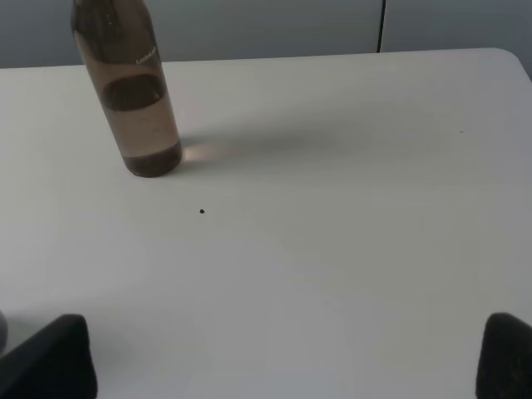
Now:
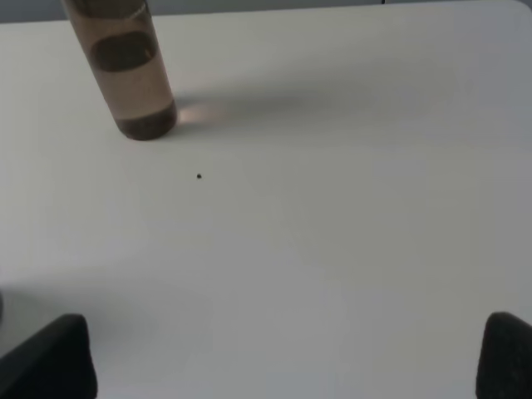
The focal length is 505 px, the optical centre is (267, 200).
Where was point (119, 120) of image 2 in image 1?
[127, 158]
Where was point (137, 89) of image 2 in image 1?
[145, 128]
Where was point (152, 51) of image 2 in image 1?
[161, 93]
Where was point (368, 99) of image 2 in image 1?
[366, 139]
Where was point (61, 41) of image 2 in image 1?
[74, 86]
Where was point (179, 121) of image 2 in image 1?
[184, 159]
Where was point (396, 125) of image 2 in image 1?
[392, 164]
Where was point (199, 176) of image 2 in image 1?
[202, 211]
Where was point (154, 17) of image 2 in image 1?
[164, 63]
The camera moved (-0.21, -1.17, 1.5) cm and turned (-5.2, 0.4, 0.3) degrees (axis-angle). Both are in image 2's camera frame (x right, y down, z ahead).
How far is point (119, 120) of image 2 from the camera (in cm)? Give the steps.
Same point in image 1: (127, 158)
Lens distortion: small
With the camera's turn undone = (127, 158) rotated by (5.2, -0.4, -0.3) degrees = (121, 112)
Disparity in y = 112 - 120 = -8 px, too small to triangulate
Depth ≈ 50.4 cm
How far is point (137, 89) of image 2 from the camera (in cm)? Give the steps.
Same point in image 1: (145, 128)
Lens distortion: small
With the camera's turn undone = (145, 128) rotated by (5.2, -0.4, -0.3) degrees = (139, 81)
Disparity in y = 81 - 89 = -8 px, too small to triangulate
Depth ≈ 46.6 cm
